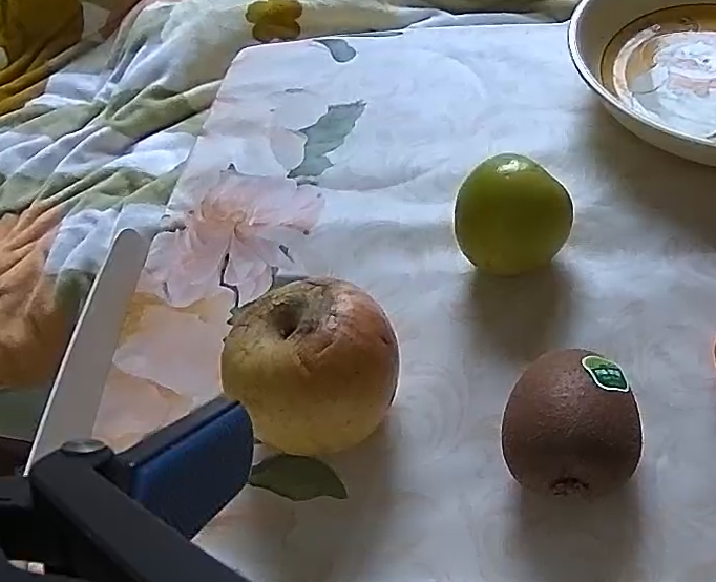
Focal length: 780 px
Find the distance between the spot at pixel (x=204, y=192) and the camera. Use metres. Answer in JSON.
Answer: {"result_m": 0.439}
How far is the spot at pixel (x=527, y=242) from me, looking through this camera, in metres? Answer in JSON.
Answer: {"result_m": 0.336}
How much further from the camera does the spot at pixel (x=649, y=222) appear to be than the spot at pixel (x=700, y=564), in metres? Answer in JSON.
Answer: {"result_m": 0.107}
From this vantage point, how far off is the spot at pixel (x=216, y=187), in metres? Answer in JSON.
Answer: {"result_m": 0.441}
